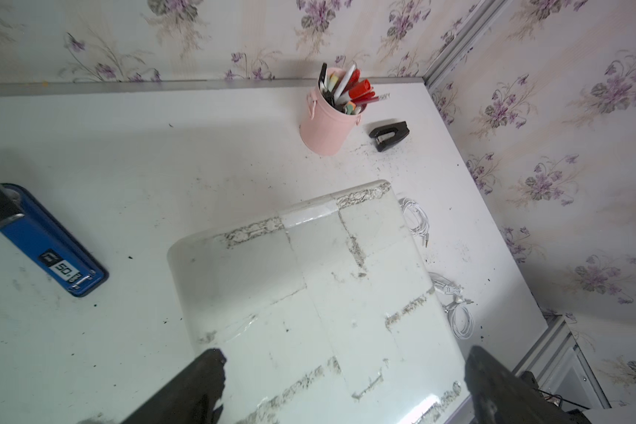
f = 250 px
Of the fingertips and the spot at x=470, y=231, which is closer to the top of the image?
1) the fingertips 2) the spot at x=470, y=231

2

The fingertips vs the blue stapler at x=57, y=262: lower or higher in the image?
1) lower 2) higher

1

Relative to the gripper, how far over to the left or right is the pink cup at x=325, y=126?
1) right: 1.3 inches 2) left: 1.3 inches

2

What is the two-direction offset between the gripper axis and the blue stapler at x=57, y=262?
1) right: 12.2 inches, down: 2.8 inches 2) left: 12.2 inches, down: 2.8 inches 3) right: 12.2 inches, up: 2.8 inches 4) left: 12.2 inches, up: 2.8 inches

2

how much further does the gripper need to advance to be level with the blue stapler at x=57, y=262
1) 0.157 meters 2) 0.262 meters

1

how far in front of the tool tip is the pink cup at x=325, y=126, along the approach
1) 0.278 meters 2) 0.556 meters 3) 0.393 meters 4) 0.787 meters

3

